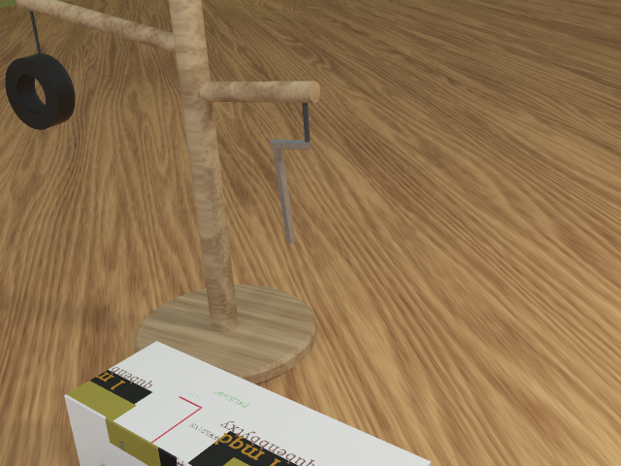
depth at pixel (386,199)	34.8 inches
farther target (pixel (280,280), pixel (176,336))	Pixel (280,280)
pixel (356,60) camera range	63.9 inches
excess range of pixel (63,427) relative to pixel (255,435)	5.2 inches
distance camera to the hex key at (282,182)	20.9 inches
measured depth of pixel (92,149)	45.1 inches
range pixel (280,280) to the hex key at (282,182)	7.9 inches
